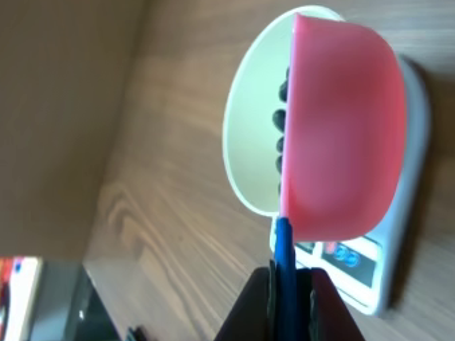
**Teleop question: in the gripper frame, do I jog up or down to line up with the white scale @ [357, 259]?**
Move down.

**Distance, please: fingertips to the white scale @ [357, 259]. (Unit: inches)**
11.2 inches away.

